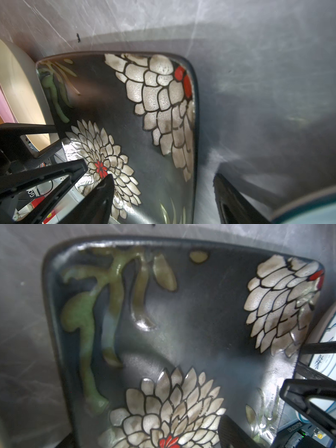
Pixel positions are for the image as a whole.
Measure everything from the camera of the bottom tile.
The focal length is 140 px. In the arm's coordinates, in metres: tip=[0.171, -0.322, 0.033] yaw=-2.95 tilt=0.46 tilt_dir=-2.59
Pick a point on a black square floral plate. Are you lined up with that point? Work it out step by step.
Black square floral plate: at (179, 328)
Going straight down, the gripper lands at: (150, 411)
Offset right in the image ≈ 0.020 m
Offset up in the image ≈ 0.057 m
Image right, in the arm's axes = (cos(yaw), sin(yaw)) = (cos(-2.95), sin(-2.95)) = (-0.982, -0.190)
Image up, in the arm's axes = (-sin(yaw), cos(yaw)) = (0.190, -0.982)
Move = offset right · image right + offset up · image up = 0.020 · (-0.982, -0.190) + 0.057 · (0.190, -0.982) = (-0.009, -0.060) m
Target = tip + move = (0.171, -0.322) + (-0.009, -0.060) = (0.162, -0.382) m
Distance to move = √((-0.009)² + (-0.060)²) = 0.061 m
Lined up (within 0.02 m)? 0.061 ≥ 0.02, so no
